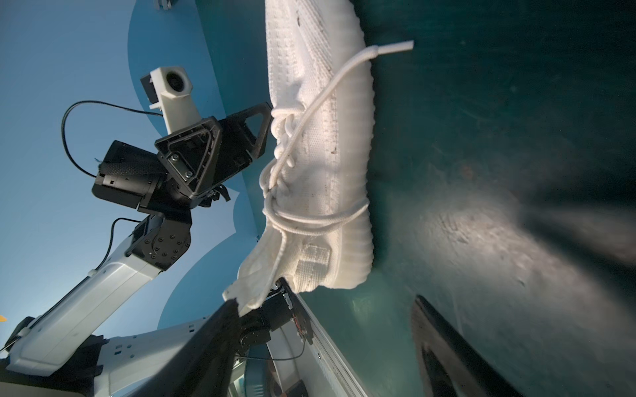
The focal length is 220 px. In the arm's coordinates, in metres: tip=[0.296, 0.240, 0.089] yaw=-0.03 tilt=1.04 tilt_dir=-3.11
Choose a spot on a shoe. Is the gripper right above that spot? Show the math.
Shoe: at (314, 247)
Going straight down, the gripper lands at: (432, 240)
Offset right in the image ≈ -0.060 m
Offset up in the image ≈ -0.035 m
Image right, in the arm's axes = (cos(yaw), sin(yaw)) = (cos(-0.03), sin(-0.03)) = (1.000, -0.030)
Image up, in the arm's axes = (-sin(yaw), cos(yaw)) = (0.030, 1.000)
Move = offset right × image right + offset up × image up = -0.060 × (1.000, -0.030) + (-0.035) × (0.030, 1.000) = (-0.061, -0.033) m
Target = tip + move = (0.296, 0.240) + (-0.061, -0.033) = (0.235, 0.207) m
Distance to move = √((-0.061)² + (-0.033)²) = 0.069 m
Lined up (within 0.02 m)? 0.069 ≥ 0.02, so no
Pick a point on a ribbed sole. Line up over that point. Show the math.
Ribbed sole: at (354, 93)
Going straight down, the gripper lands at: (432, 240)
Offset right in the image ≈ -0.061 m
Offset up in the image ≈ 0.067 m
Image right, in the arm's axes = (cos(yaw), sin(yaw)) = (cos(-0.03), sin(-0.03)) = (1.000, -0.030)
Image up, in the arm's axes = (-sin(yaw), cos(yaw)) = (0.030, 1.000)
Move = offset right × image right + offset up × image up = -0.061 × (1.000, -0.030) + 0.067 × (0.030, 1.000) = (-0.059, 0.069) m
Target = tip + move = (0.296, 0.240) + (-0.059, 0.069) = (0.237, 0.309) m
Distance to move = √((-0.059)² + 0.069²) = 0.091 m
Lined up to begin with (within 0.02 m)? 0.091 ≥ 0.02, so no
